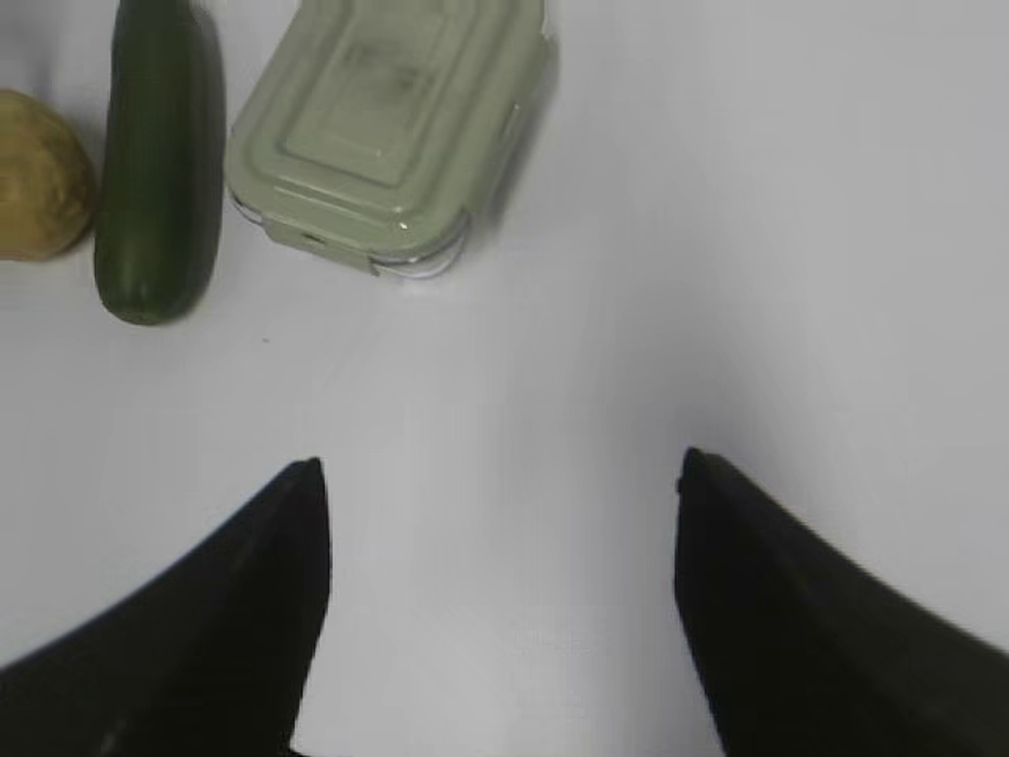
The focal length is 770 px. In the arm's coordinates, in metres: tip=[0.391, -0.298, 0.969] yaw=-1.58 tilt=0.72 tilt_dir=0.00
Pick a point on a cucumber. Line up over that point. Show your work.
Cucumber: pixel (160, 205)
Going straight down, the gripper lands at: (497, 557)
Offset right in the picture ≈ -0.144 m
Offset up in the picture ≈ 0.149 m
Picture right, in the arm's axes = (cos(yaw), sin(yaw)) = (cos(-1.58), sin(-1.58)) = (-0.009, -1.000)
Picture up, in the arm's axes = (-sin(yaw), cos(yaw)) = (1.000, -0.009)
Move = offset right · picture right + offset up · picture up = -0.144 · (-0.009, -1.000) + 0.149 · (1.000, -0.009) = (0.150, 0.143) m
Target = tip + move = (0.391, -0.298) + (0.150, 0.143) = (0.541, -0.155) m
Length of the move = √(0.150² + 0.143²) = 0.207 m
Already lined up (within 0.02 m)? 0.207 ≥ 0.02, so no
